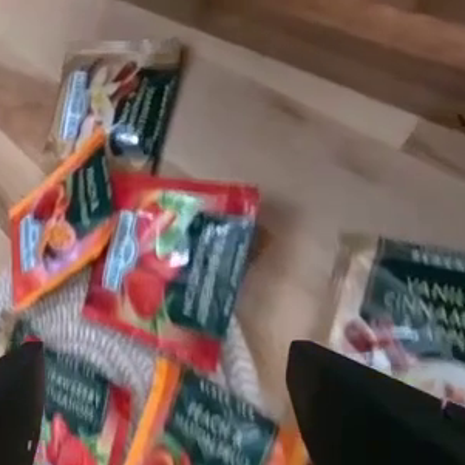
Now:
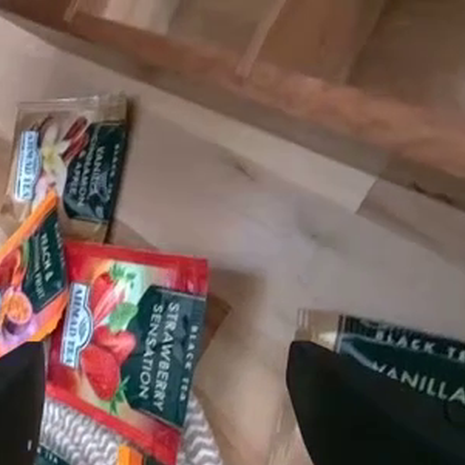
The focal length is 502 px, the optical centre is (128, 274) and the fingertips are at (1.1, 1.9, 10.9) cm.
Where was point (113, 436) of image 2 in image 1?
[151, 352]
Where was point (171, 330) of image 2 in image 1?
[218, 252]
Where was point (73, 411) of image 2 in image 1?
[110, 332]
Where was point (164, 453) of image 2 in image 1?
[203, 363]
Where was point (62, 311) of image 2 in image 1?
[107, 238]
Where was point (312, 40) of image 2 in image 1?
out of view
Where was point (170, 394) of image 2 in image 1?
[214, 311]
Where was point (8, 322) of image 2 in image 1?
[50, 249]
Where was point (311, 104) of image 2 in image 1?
[389, 30]
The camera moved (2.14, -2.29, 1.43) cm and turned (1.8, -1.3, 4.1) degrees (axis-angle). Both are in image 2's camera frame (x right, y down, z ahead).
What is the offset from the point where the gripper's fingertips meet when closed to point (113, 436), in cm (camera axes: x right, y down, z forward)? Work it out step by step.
In image 1: (151, 352)
Lens distortion: small
Without the rotation = (151, 352) rotated by (-1.8, 1.3, -4.1) degrees = (169, 366)
Parallax in y = 366 − 436 = -70 px
Pixels from centre = 366 − 274 = 92 px
Depth = (focal length × move down − pixels from centre × move ahead) / parallax = (502 × (-2.29) − 92 × 1.43) / (-70) = (-1149.58 − 131.56) / (-70) = -1281.14 / (-70) = 18.3 cm
Right of the camera = (x − centre x) × depth / focal length = (113 − 128) × 18.3 / 502 = -0.5 cm
Down from the camera = (y − centre y) × depth / focal length = (436 − 274) × 18.3 / 502 = 5.9 cm
Offset = (right, down, depth) − fingertips = (-0.5, 5.9, 18.3) − (1.1, 1.9, 10.9) = (-1.6, 4.0, 7.4) cm
Between the fingers? no
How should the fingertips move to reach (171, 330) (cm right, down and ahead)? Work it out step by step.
In image 1: (218, 252)
Lens distortion: small
Without the rotation = (218, 252) rotated by (-1.8, 1.3, -4.1) degrees = (228, 261)
Parallax in y = 261 − 330 = -69 px
Pixels from centre = 261 − 274 = -13 px
Depth = (focal length × move down − pixels from centre × move ahead) / parallax = (502 × (-2.29) − (-13) × 1.43) / (-69) = (-1149.58 − (-18.59)) / (-69) = -1130.99 / (-69) = 16.4 cm
Right of the camera = (x − centre x) × depth / focal length = (171 − 128) × 16.4 / 502 = 1.4 cm
Down from the camera = (y − centre y) × depth / focal length = (330 − 274) × 16.4 / 502 = 1.8 cm
Offset = (right, down, depth) − fingertips = (1.4, 1.8, 16.4) − (1.1, 1.9, 10.9) = (0.3, -0.1, 5.5) cm
Between the fingers? no
